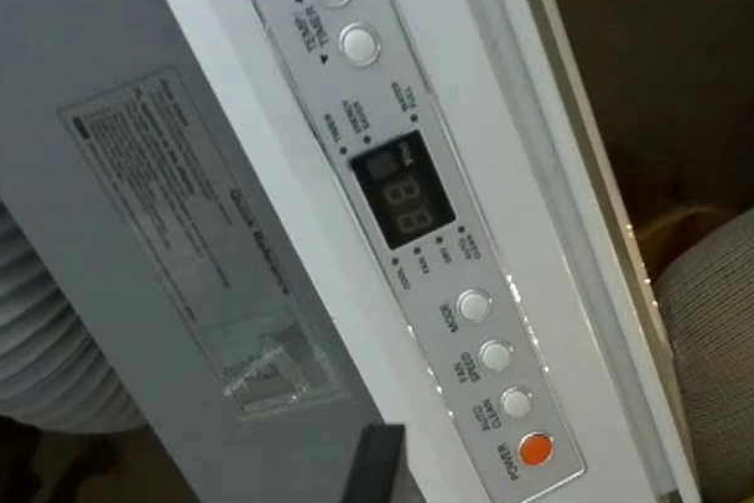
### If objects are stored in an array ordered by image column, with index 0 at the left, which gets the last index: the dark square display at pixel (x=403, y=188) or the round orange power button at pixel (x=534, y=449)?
the round orange power button

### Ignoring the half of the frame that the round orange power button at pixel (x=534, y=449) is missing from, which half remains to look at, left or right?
right

